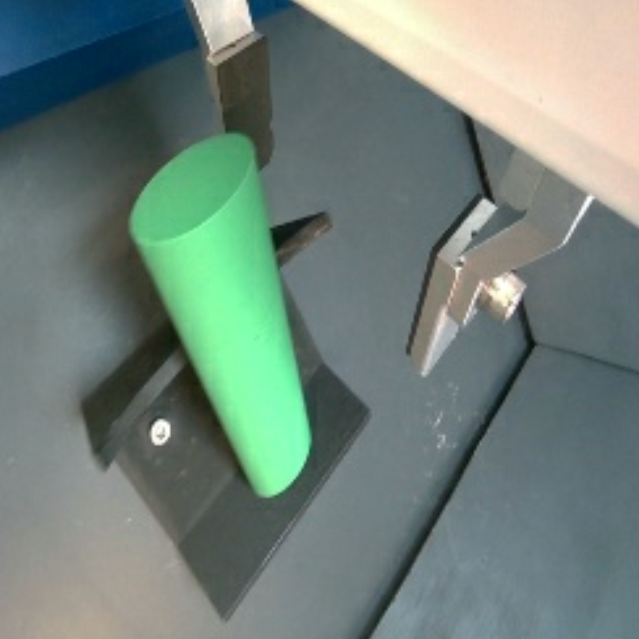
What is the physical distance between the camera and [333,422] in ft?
0.82

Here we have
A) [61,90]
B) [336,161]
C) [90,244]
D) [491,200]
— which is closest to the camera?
[61,90]

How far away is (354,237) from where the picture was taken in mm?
291

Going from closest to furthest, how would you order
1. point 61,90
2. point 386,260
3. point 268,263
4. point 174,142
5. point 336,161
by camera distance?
point 268,263 < point 61,90 < point 174,142 < point 336,161 < point 386,260

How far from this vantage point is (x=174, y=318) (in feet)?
0.44

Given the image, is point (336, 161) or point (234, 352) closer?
point (234, 352)

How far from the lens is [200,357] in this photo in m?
0.15

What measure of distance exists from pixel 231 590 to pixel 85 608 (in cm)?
7.4

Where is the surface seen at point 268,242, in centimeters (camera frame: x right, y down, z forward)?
(-1.8, -2.0, 14.4)

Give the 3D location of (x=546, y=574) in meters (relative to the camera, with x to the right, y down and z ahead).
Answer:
(0.178, 0.151, 0.322)

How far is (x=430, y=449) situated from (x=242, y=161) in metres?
0.27

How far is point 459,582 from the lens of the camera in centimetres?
31.5

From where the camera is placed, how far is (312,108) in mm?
268

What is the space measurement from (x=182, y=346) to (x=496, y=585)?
0.28 m

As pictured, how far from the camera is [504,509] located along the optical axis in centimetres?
34.0

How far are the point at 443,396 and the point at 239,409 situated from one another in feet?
0.74

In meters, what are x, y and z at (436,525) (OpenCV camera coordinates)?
(0.094, 0.124, 0.330)

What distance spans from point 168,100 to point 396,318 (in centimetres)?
19.2

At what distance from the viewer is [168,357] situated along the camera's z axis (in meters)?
0.17

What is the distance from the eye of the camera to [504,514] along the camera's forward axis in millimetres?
338

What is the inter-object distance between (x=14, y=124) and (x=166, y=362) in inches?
4.38

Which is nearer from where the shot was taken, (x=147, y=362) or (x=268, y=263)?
(x=268, y=263)

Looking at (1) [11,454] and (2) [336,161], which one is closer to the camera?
(1) [11,454]
